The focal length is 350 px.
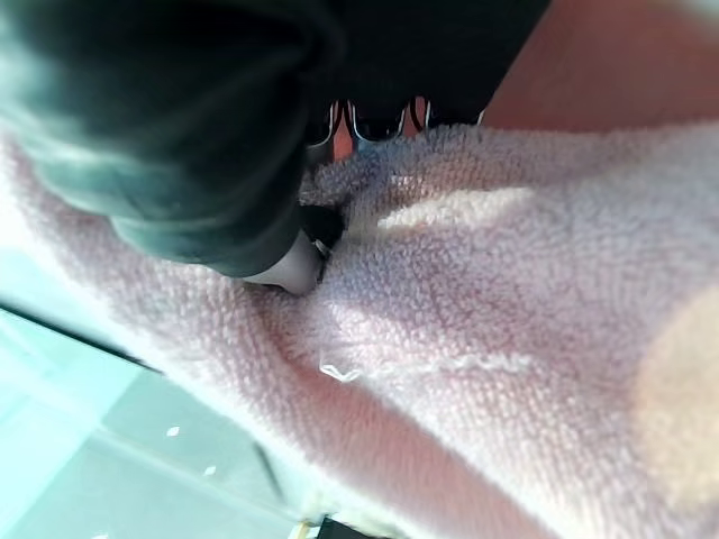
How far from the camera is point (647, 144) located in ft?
0.341

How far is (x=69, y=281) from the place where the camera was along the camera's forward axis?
10.0 centimetres

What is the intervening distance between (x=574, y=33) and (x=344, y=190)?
0.082 meters

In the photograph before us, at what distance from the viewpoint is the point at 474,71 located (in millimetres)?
92

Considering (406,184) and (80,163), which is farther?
(406,184)

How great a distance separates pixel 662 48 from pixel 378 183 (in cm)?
9.1

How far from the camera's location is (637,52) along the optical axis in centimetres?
10.3

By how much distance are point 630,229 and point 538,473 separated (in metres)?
0.068

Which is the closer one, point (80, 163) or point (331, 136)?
point (80, 163)

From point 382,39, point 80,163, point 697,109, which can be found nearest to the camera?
point 80,163

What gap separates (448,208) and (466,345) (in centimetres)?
3.4

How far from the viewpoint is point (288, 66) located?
65 millimetres

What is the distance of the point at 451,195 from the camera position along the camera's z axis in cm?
9.2

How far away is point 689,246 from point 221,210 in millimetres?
113

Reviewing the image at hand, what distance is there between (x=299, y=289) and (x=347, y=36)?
55mm

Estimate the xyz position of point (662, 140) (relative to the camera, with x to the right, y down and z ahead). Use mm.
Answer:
(91, -41, 101)

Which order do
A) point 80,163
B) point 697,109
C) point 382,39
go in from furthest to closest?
point 697,109 > point 382,39 > point 80,163

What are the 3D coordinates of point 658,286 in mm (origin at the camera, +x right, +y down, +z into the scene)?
(79, 0, 88)

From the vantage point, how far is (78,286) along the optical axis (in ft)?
0.323

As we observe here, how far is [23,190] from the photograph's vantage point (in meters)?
0.100

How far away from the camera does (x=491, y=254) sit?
0.088 m

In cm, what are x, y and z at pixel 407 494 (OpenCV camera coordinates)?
(1.9, 6.1, 10.3)
